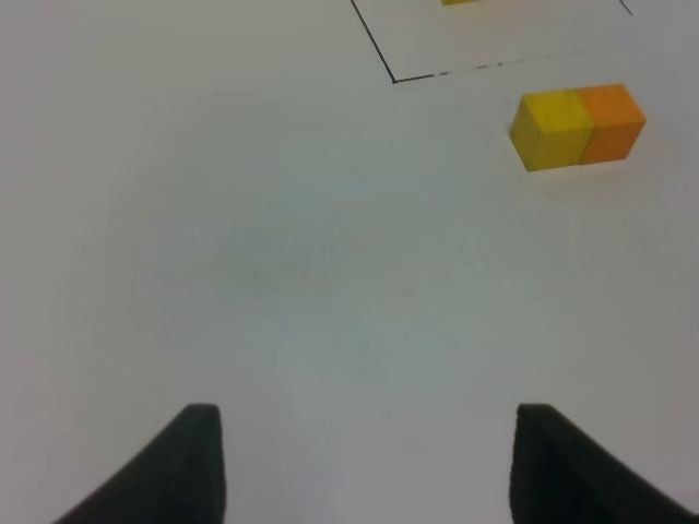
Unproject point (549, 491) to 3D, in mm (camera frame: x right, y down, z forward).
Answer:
(30, 35, 103)

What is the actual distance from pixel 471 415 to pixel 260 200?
200 millimetres

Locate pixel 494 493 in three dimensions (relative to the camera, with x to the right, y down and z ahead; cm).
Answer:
(6.8, 11.2, 32.9)

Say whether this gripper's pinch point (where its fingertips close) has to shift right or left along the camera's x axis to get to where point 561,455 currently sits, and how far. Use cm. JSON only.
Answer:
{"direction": "right", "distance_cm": 2.7}

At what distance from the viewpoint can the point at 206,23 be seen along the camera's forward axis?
0.57m

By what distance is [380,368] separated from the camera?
37.1 cm

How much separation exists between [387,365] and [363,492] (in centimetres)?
7.3

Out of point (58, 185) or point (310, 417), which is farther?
point (58, 185)

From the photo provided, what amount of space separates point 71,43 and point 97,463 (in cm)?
37.1

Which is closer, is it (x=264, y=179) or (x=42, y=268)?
(x=42, y=268)

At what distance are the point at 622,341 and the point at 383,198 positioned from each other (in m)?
0.17

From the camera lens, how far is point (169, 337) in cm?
37.9

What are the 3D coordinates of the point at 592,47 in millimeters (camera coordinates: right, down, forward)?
(198, -183, 560)

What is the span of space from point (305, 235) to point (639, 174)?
9.54 inches

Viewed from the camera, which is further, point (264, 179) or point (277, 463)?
point (264, 179)

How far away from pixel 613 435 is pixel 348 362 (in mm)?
145

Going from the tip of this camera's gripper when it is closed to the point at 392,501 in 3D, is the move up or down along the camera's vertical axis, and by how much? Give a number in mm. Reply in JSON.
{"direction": "down", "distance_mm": 85}

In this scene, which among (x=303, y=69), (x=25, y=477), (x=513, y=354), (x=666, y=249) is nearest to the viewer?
(x=25, y=477)

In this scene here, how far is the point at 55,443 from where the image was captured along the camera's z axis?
33.7cm

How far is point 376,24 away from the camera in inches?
22.60

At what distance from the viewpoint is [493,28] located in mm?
574

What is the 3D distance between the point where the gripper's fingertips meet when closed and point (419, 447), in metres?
0.23

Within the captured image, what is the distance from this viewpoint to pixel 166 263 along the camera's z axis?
1.354 ft

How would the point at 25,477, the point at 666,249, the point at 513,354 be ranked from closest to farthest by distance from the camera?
the point at 25,477 < the point at 513,354 < the point at 666,249

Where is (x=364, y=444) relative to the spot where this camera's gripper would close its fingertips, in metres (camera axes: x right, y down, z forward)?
(0.001, 0.062, 0.219)

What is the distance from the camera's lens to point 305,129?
0.49m

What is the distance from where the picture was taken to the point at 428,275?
41.4cm
